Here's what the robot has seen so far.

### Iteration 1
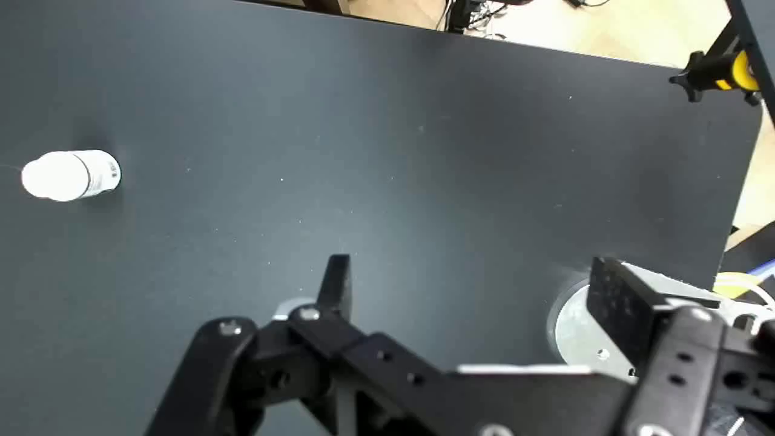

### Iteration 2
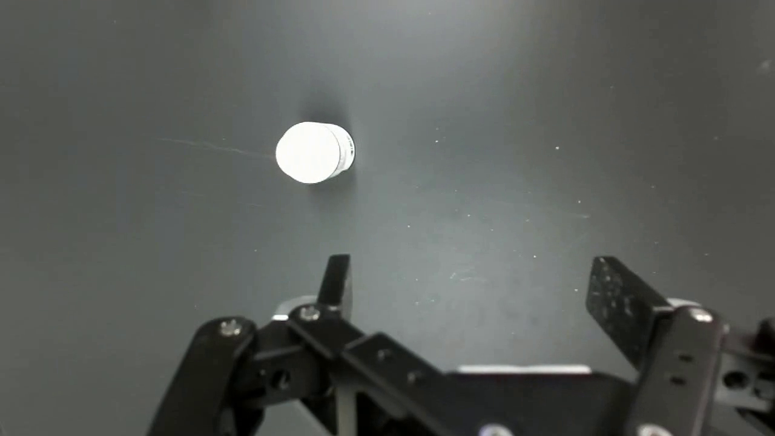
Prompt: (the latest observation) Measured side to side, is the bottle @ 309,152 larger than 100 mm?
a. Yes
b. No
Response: b.

